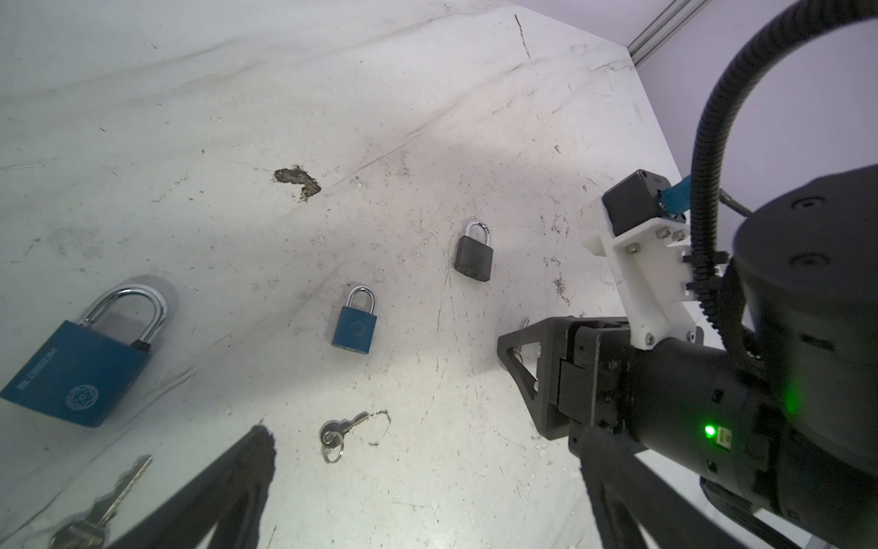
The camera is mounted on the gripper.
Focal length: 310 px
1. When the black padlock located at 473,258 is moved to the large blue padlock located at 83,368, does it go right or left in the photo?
Left
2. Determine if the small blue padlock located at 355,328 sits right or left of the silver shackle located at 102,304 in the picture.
Right
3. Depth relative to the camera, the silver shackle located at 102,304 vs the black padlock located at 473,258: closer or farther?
Closer
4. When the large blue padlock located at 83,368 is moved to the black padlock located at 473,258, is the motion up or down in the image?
Up
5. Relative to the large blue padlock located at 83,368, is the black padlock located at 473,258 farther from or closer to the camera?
Farther
